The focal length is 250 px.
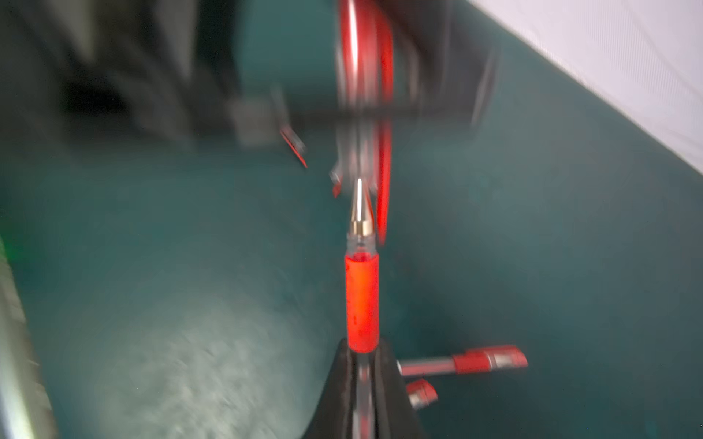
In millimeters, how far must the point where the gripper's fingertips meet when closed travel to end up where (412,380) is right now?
139

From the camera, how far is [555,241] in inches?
11.22

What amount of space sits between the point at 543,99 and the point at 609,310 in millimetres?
303

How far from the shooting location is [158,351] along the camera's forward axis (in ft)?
0.61

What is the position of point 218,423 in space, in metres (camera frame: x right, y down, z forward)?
(-0.100, 0.137, 0.173)

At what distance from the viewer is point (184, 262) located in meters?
0.21

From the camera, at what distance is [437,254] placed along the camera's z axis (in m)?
0.25

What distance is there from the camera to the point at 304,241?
0.24m

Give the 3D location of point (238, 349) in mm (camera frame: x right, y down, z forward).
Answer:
(-95, 99, 193)

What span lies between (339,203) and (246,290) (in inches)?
4.55

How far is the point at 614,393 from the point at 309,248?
0.30 metres

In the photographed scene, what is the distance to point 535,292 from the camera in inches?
9.99

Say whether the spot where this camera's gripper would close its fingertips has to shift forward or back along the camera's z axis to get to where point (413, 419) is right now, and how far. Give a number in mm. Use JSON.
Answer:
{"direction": "back", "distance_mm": 34}

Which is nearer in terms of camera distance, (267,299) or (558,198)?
(267,299)

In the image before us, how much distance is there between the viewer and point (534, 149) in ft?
1.13

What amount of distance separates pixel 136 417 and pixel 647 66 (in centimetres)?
70.8

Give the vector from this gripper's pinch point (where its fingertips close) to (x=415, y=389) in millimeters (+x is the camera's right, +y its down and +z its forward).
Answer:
(44, 82, 104)

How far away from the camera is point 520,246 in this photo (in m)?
0.28

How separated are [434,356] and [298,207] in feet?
0.58

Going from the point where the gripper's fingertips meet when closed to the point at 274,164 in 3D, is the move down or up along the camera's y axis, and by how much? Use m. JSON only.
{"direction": "up", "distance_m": 0.101}

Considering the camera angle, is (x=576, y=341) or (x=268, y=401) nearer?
(x=268, y=401)

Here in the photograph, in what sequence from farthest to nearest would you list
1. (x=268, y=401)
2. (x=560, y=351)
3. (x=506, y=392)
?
(x=560, y=351)
(x=506, y=392)
(x=268, y=401)

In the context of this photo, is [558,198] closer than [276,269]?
No

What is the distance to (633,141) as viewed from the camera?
393 mm

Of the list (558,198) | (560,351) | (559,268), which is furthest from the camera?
(558,198)

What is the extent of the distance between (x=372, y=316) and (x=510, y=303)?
22.4 cm

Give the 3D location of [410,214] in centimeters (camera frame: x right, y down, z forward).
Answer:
(5.5, 0.0, 26.9)
